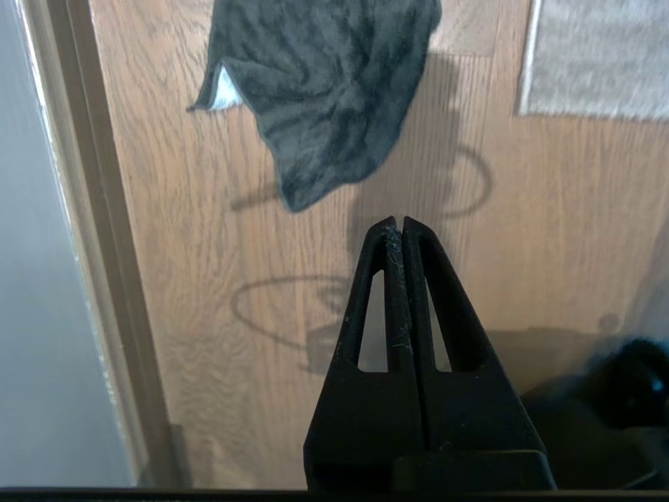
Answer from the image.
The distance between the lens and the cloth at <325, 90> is 0.434 m.
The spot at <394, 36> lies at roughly 0.408 m from the camera.
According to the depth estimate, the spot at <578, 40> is 0.404 m from the camera.
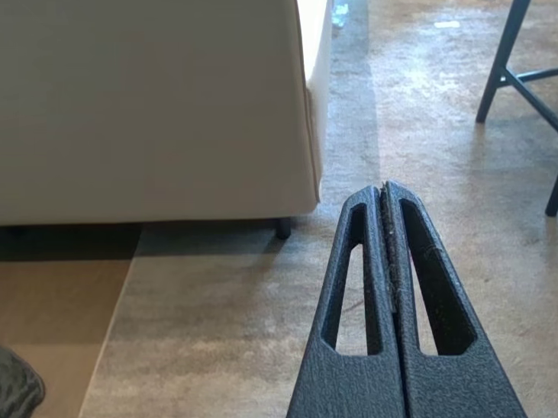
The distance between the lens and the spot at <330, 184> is 1.231 m.
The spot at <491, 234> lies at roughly 1.051 m from the camera.
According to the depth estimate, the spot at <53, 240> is 1.253 m from the camera.
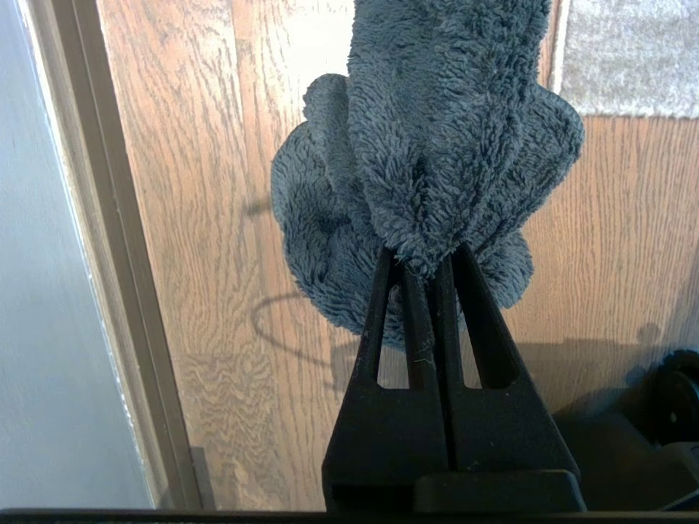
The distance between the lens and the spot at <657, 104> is 0.414 m.
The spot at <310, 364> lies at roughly 0.566 m from the camera.
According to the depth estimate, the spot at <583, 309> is 0.509 m from the camera.
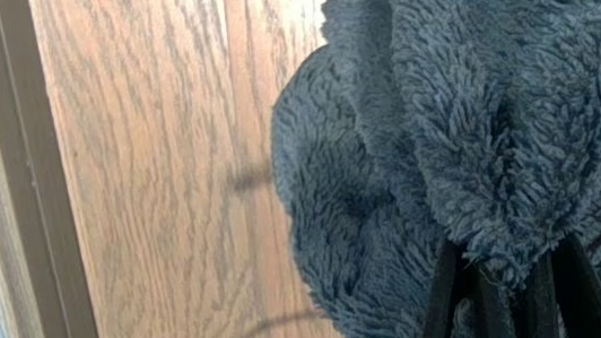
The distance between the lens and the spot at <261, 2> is 0.470 m.
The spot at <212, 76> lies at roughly 0.489 m from the camera.
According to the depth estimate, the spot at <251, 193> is 0.506 m from the camera.
